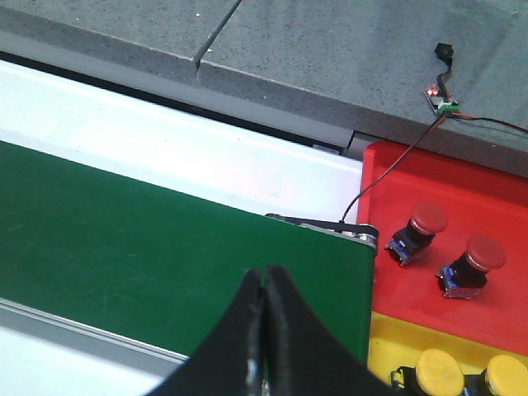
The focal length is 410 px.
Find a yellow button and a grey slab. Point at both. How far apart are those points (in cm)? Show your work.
Yellow button: at (439, 373), depth ≈ 31.8 cm
Grey slab: at (349, 65), depth ≈ 55.7 cm
Difference across the image ≈ 31.1 cm
Depth difference = 55.7 − 31.8 = 23.9 cm
Distance = √(difference across the image² + depth difference²) = √(31.1² + 23.9²) = 39.2 cm
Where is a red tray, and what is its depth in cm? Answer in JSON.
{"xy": [483, 200], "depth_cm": 55.2}
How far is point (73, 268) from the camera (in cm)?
34.0
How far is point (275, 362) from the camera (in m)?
0.081
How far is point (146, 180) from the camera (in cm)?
50.4
